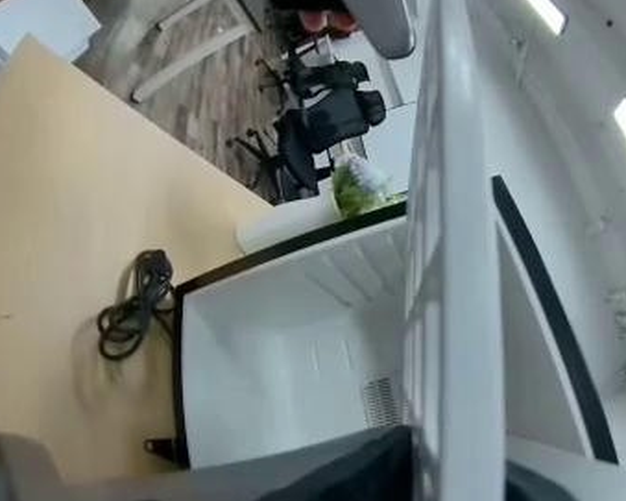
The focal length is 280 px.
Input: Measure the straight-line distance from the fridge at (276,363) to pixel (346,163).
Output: 38.8 cm.
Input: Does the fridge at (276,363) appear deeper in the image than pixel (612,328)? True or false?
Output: False.
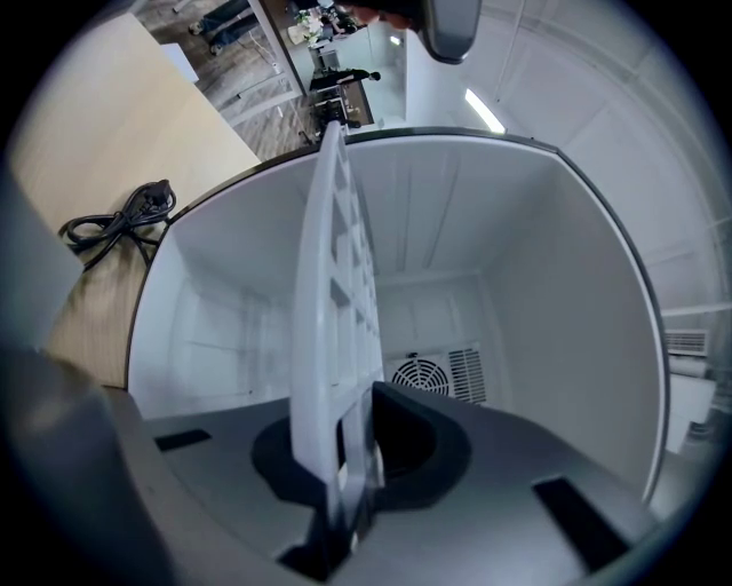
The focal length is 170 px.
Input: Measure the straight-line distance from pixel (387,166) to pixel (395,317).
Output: 20.0 cm.
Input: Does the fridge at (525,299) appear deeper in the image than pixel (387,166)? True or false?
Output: True.
